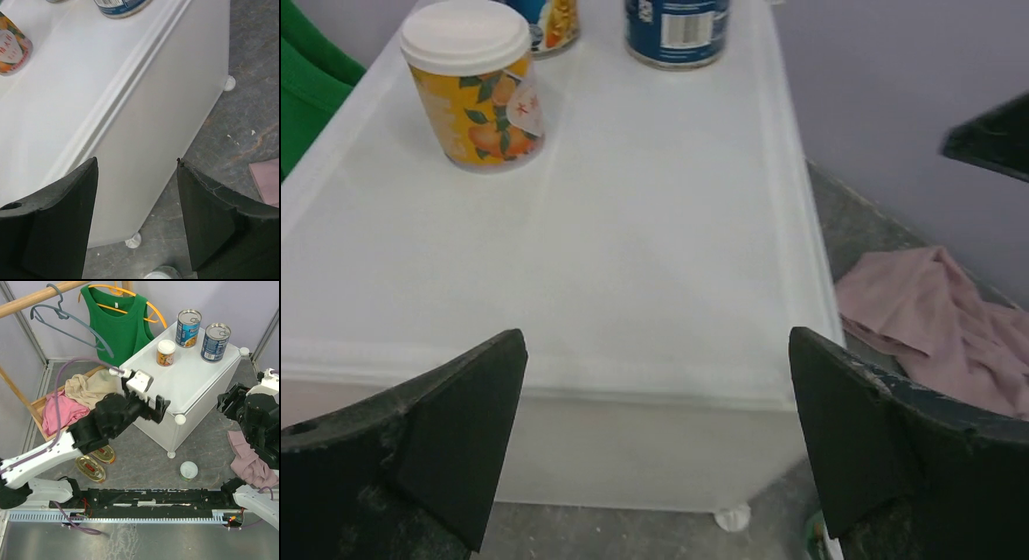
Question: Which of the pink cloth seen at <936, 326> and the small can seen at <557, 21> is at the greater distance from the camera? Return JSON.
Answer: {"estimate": "pink cloth"}

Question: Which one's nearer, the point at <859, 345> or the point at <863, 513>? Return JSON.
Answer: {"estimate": "point at <863, 513>"}

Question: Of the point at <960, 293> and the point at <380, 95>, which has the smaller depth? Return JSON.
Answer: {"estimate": "point at <380, 95>"}

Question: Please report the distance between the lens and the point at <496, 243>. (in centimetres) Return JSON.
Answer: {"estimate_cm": 24.3}

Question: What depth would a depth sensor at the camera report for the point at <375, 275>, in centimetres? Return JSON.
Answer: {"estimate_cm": 22.5}

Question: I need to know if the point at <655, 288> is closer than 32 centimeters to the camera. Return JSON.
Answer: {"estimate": true}

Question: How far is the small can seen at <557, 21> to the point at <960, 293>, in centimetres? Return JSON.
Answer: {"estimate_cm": 55.6}

